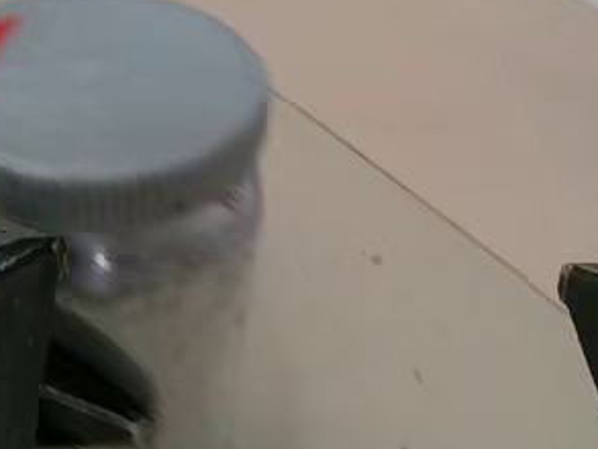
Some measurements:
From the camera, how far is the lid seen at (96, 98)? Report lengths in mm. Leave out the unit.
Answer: 116
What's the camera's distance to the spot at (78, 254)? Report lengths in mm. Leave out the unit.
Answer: 116
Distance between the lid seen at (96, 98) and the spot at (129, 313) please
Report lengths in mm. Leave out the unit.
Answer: 33
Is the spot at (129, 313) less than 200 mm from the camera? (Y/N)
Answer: Y
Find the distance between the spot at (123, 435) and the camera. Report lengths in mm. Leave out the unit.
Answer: 136
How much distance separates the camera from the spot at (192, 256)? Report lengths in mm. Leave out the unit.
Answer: 122
